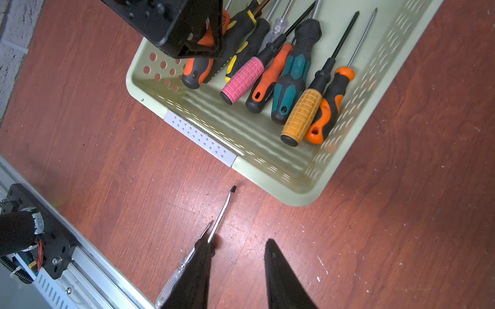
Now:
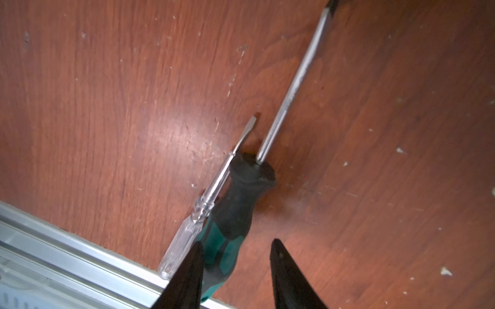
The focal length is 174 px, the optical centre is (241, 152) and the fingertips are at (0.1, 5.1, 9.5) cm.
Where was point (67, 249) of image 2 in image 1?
[112, 279]
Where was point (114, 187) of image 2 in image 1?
[146, 245]
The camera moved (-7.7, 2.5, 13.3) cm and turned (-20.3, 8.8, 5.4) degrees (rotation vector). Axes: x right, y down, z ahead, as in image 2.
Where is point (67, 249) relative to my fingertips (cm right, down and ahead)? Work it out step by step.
Same point in image 1: (112, 279)
Lens distortion: small, but non-square pixels can throw off triangulation
Depth by eye ≈ 14.8 cm
Right of the camera ≈ -14.8 cm
Down from the camera ≈ 7.7 cm
From the fingertips = (right, down, depth) - fingertips = (-14.8, 7.7, 14.8) - (0.1, 5.1, 9.5) = (-14.9, 2.6, 5.3) cm
Would closing now pinch that exact spot? no
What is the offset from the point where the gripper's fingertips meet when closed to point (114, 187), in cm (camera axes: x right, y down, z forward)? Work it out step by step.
Same point in image 1: (146, 245)
Lens distortion: small, but non-square pixels can throw off triangulation
Depth by eye ≈ 12.2 cm
Right of the camera ≈ -8.9 cm
Down from the camera ≈ 2.3 cm
From the fingertips = (right, down, depth) - fingertips = (-8.9, 2.3, 12.2) - (0.1, 5.1, 9.5) = (-9.0, -2.8, 2.7) cm
Would closing now pinch that exact spot? no
